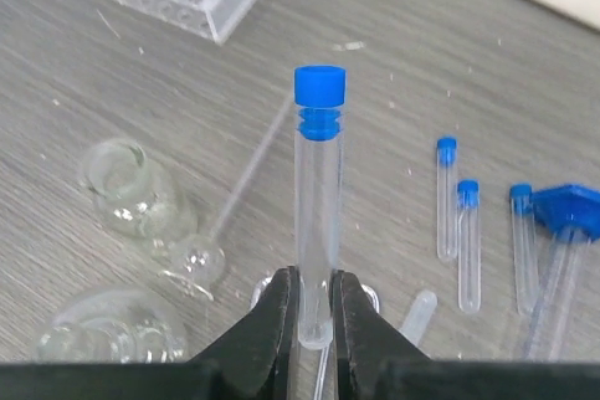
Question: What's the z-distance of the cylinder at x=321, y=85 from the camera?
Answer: About 11.7 centimetres

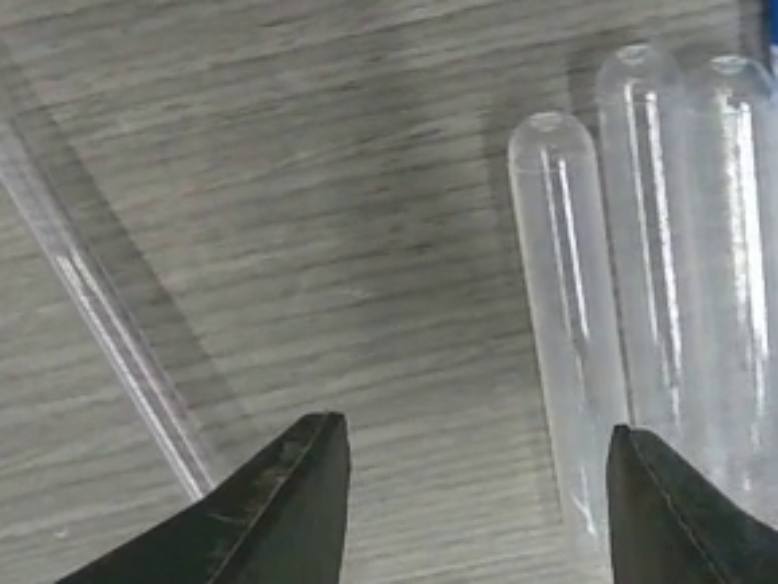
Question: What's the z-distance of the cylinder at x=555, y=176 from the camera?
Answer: About 15.6 centimetres

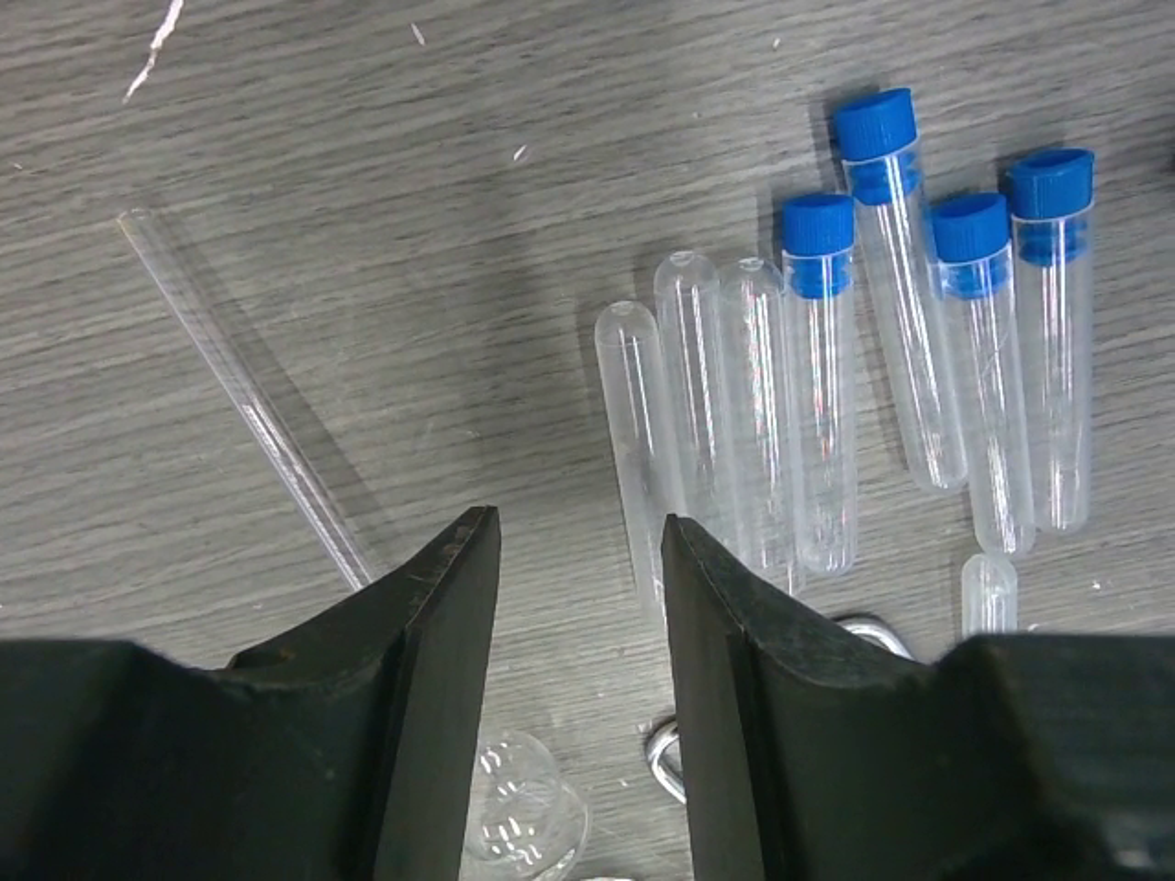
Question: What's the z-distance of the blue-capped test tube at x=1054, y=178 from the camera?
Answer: About 12.6 centimetres

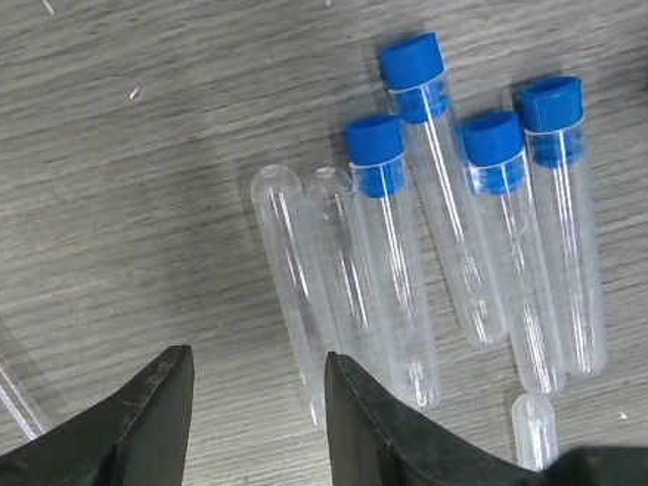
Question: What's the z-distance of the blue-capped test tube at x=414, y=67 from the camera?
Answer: About 12.6 centimetres

